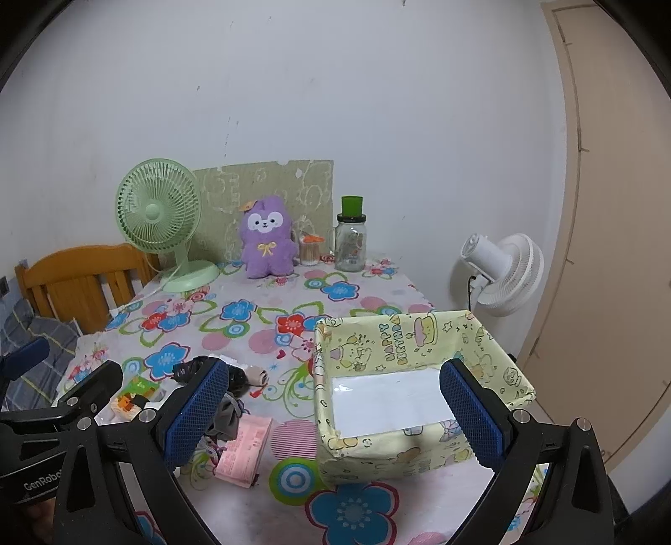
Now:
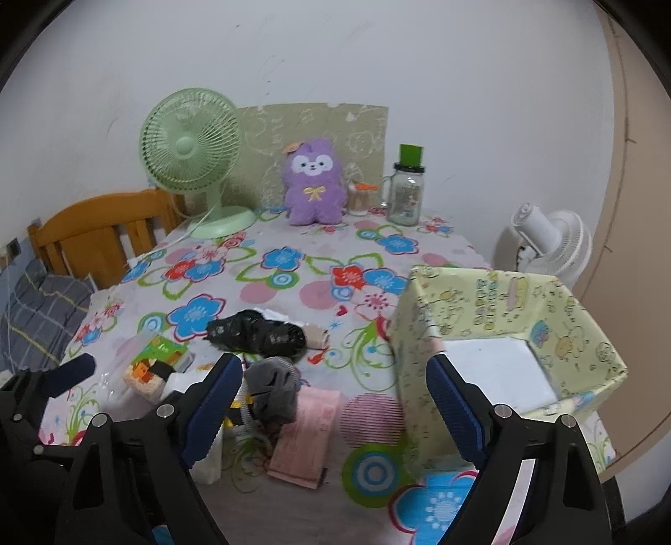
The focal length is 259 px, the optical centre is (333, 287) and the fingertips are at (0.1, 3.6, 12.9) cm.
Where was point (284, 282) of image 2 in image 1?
[237, 331]
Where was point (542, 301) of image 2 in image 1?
[457, 334]
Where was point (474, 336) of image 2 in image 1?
[391, 370]
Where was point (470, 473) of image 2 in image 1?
[378, 484]
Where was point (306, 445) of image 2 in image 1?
[242, 456]
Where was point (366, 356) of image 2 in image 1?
[296, 390]
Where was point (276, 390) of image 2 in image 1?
[217, 414]
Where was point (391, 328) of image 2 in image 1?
[314, 367]
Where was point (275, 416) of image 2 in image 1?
[219, 433]
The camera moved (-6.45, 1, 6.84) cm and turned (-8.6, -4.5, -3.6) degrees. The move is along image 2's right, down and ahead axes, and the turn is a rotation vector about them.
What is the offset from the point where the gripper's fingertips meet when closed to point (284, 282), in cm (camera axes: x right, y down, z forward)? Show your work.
Same point in image 1: (237, 331)
Lens distortion: too large to triangulate
Depth: about 37.7 cm
Right of the camera = (x - centre x) * depth / focal length = (284 - 333) * 37.7 / 259 = -7.1 cm
Down from the camera = (y - centre y) * depth / focal length = (282 - 287) * 37.7 / 259 = -0.7 cm
Offset = (right, down, depth) - fingertips = (-7.1, -0.7, 37.7) - (0.1, 3.6, 12.9) = (-7.2, -4.3, 24.8) cm
Between the fingers? no
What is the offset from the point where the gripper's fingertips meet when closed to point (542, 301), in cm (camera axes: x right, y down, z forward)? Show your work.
Same point in image 1: (457, 334)
Lens distortion: too large to triangulate
Depth: about 23.1 cm
Right of the camera: about 24.6 cm
Down from the camera: about 1.7 cm
Offset = (right, down, depth) - fingertips = (24.6, 1.7, 23.1) - (0.1, 3.6, 12.9) = (24.5, -1.9, 10.2) cm
Between the fingers? no
